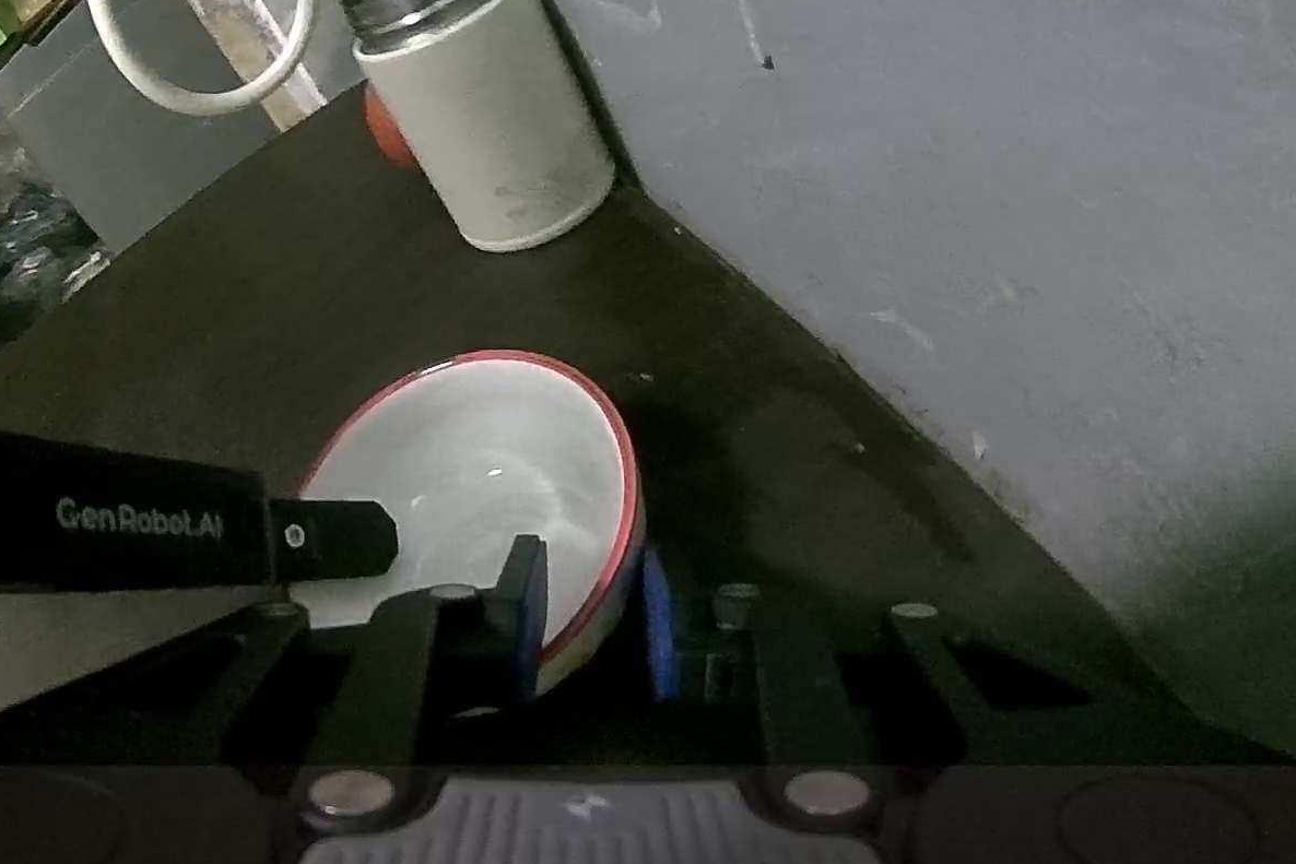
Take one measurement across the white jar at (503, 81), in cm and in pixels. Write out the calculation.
True size ≈ 6.2 cm
Edge pixels: (404, 136), (561, 50)
Size in pixels = √((561 − 404)² + (136 − 50)²) = 179 px
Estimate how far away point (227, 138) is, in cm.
104.8
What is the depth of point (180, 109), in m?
0.559
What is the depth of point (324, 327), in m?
0.319
